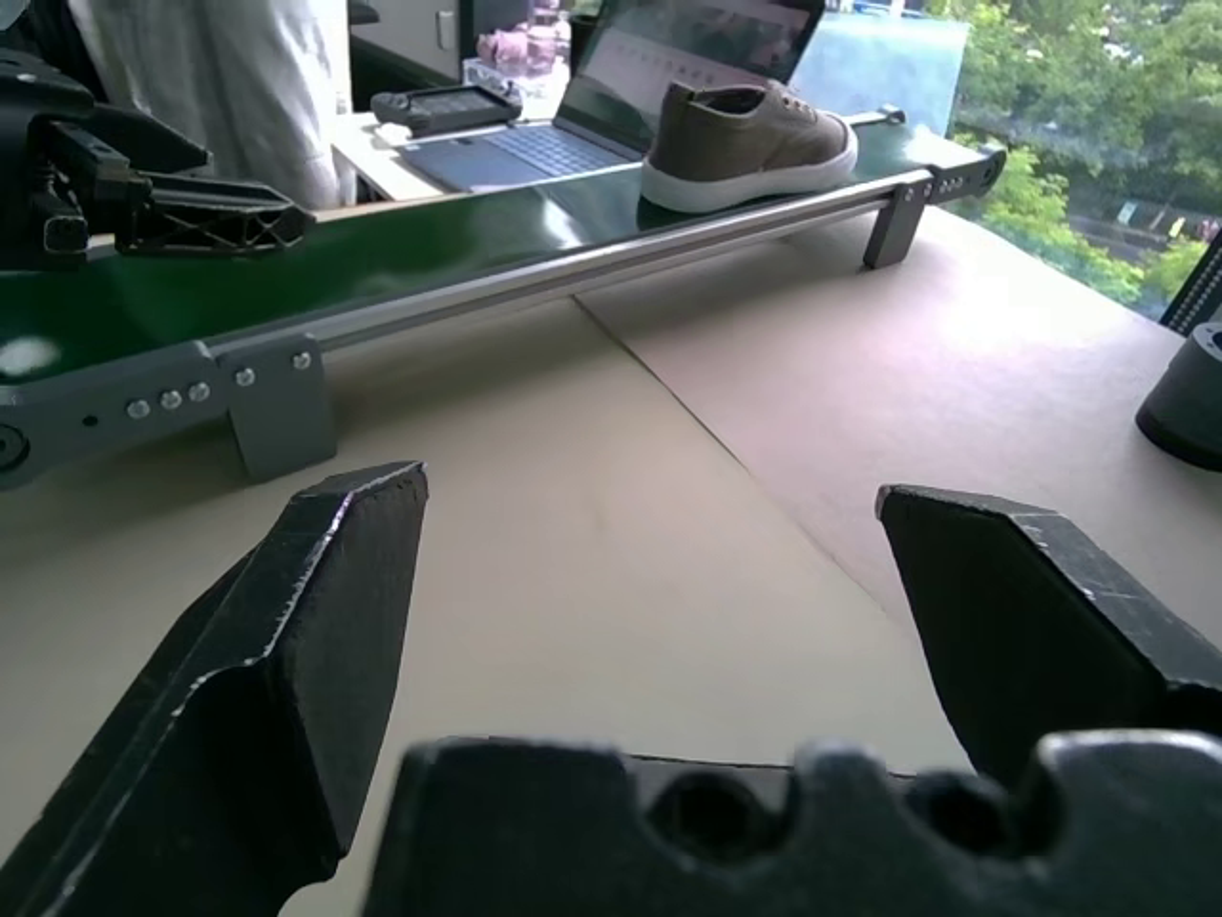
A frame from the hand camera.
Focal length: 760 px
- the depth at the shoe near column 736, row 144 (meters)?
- Approx. 0.455 meters.
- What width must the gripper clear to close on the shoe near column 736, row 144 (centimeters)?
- Approx. 6.9 centimeters.
